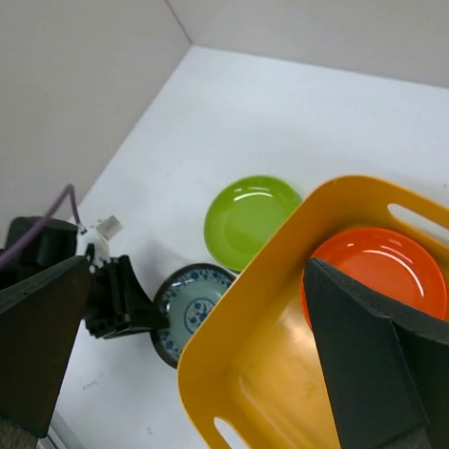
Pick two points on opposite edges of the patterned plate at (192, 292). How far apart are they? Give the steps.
Physical size ≈ 14.0 cm
Edges: (154, 347), (209, 264)
Size in pixels = √((209 − 154)² + (347 − 264)²) = 100 px
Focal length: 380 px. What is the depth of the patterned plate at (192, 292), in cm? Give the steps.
Depth = focal length × physical size ÷ size in pixels = 380 × 14.0 ÷ 100 = 53.2 cm
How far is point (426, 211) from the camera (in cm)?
36.7
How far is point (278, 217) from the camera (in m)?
0.535
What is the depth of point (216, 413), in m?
0.398
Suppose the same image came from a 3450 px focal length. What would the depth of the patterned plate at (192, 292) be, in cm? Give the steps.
Depth = focal length × physical size ÷ size in pixels = 3450 × 14.0 ÷ 100 = 483.0 cm
